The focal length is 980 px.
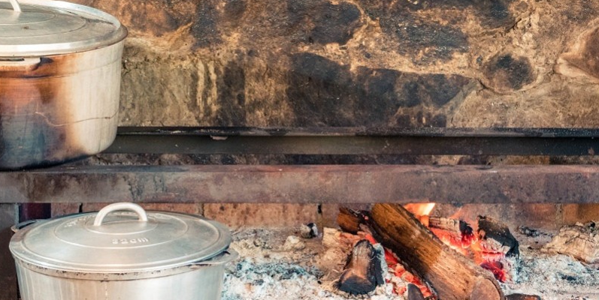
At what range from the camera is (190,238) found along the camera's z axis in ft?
9.10

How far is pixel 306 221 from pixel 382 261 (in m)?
0.65

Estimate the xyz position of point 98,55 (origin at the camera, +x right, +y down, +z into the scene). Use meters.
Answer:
(-0.59, -0.28, 2.88)

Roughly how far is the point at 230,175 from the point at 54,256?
0.61 metres

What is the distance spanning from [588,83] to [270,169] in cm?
150

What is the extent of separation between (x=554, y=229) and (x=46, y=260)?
85.9 inches

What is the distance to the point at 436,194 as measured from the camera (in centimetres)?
305

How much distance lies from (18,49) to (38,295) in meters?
0.69

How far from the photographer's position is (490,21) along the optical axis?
12.2 feet

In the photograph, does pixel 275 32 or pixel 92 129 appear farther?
pixel 275 32

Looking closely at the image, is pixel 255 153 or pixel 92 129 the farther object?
pixel 255 153

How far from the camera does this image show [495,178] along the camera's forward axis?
3053 mm

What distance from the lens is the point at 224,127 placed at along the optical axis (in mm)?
3477

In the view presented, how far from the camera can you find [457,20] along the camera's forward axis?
3721mm

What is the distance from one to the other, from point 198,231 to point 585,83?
178 centimetres

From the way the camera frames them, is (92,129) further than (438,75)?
No

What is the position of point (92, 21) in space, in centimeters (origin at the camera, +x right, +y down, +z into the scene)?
(-66, -41, 309)

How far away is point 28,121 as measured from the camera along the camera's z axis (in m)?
2.81

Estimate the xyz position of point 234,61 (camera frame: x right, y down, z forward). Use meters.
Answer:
(-0.25, -0.34, 3.74)

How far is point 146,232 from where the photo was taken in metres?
2.76

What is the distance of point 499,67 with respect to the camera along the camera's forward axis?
3.78 metres
